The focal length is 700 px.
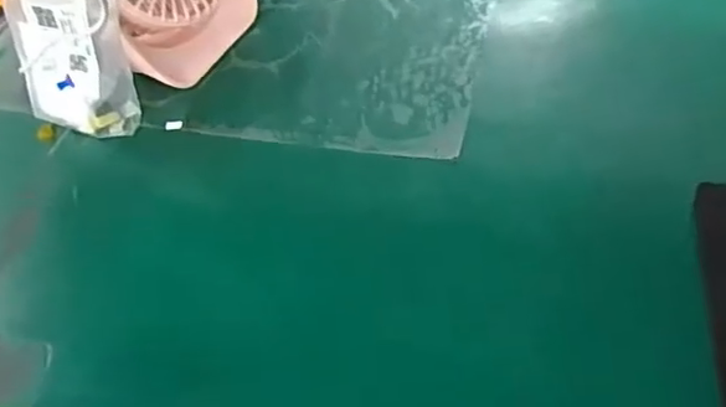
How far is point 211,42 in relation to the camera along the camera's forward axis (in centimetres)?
56.7

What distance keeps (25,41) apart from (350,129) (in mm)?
243

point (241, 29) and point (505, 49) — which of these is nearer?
point (505, 49)

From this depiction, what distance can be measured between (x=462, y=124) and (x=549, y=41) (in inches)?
4.02

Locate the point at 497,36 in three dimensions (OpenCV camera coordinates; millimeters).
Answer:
(104, -130, 534)

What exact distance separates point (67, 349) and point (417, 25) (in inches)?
13.62

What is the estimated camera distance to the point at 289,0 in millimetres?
606

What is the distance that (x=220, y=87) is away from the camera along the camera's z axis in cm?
55.8

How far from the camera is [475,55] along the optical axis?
52.7cm

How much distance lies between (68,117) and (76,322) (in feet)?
0.550

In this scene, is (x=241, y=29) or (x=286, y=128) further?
(x=241, y=29)

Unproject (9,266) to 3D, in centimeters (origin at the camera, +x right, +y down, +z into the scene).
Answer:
(-22.8, 4.0, 45.9)

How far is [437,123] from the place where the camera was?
0.493 meters

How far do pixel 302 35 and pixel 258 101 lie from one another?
0.079m

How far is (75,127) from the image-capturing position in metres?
0.531

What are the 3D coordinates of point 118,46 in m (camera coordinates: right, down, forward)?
(-0.173, -0.112, 0.492)

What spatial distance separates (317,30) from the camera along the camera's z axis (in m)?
0.579

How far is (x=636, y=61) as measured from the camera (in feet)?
1.613

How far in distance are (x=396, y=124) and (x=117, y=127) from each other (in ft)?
0.704

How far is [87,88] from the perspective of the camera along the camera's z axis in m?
0.512
